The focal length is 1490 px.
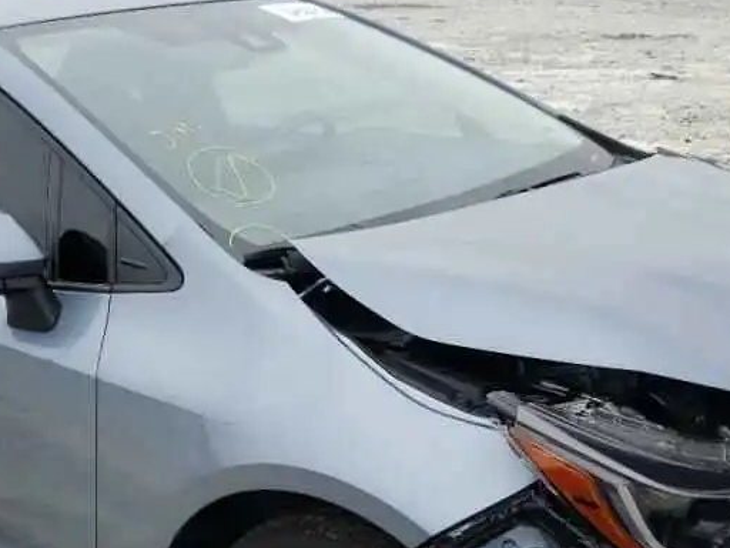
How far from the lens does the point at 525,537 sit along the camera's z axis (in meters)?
2.42

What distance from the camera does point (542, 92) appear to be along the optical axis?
13.2 m

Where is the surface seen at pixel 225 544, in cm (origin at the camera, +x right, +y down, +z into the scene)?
(-27, 53, 287)

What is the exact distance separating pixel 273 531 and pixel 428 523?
0.36 m

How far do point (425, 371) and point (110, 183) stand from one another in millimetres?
797

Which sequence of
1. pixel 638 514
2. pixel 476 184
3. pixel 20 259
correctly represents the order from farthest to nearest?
pixel 476 184 → pixel 20 259 → pixel 638 514

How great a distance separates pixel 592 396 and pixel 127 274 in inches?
37.7

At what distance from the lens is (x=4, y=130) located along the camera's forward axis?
3.20 meters

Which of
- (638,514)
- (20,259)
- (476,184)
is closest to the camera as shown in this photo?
(638,514)

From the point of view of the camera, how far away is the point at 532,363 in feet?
8.76

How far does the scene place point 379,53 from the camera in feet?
13.4

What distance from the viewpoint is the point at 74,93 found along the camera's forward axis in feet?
10.6

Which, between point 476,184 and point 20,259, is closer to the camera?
point 20,259

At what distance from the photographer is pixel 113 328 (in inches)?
115

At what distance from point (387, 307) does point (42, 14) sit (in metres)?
1.32

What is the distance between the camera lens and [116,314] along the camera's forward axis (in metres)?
2.93

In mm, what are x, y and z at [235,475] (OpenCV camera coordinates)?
(-235, 367, 2688)

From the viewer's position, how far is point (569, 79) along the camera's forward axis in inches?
551

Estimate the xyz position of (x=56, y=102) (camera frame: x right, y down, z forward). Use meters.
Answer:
(-0.66, -0.37, 3.17)

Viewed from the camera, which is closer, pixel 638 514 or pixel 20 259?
pixel 638 514

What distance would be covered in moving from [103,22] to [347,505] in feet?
5.11

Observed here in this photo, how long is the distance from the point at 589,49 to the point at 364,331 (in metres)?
14.3
